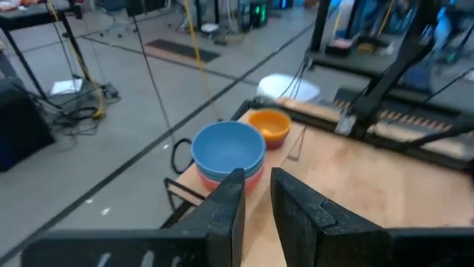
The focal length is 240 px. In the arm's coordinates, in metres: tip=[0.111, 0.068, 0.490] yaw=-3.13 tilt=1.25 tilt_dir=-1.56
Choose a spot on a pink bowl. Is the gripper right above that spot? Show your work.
Pink bowl: at (252, 179)
Going straight down, the gripper lands: below the image
Gap right in the image ≈ 0.017 m
Gap up in the image ≈ 0.248 m
Image right, in the arm's axes = (cos(yaw), sin(yaw)) = (cos(-3.13), sin(-3.13)) = (-1.000, -0.012)
Image up, in the arm's axes = (-sin(yaw), cos(yaw)) = (0.012, -1.000)
Move = gap right · image right + gap up · image up = 0.017 · (-1.000, -0.012) + 0.248 · (0.012, -1.000) = (-0.014, -0.248) m
New position = tip + move = (0.111, 0.068) + (-0.014, -0.248) = (0.097, -0.180) m
Length of the move = √((-0.014)² + (-0.248)²) = 0.248 m
Lined up (within 0.02 m)? 0.248 ≥ 0.02, so no
